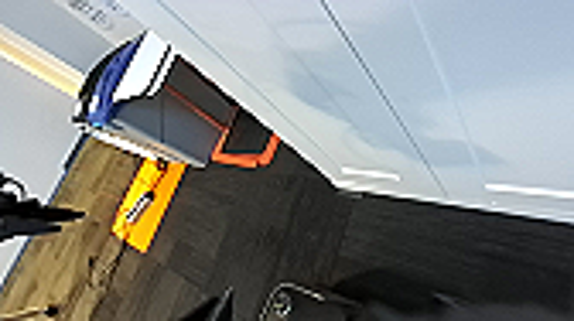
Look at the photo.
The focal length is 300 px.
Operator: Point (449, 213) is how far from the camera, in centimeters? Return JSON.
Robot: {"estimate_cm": 92.2}
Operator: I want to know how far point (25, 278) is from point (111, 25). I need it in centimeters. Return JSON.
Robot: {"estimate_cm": 229.2}
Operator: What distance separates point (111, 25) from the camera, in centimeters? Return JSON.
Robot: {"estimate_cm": 153.0}
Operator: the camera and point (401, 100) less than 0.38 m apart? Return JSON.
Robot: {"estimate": false}
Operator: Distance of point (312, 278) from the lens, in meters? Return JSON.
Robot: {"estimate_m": 1.097}
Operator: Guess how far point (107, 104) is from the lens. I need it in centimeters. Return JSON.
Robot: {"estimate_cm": 127.4}
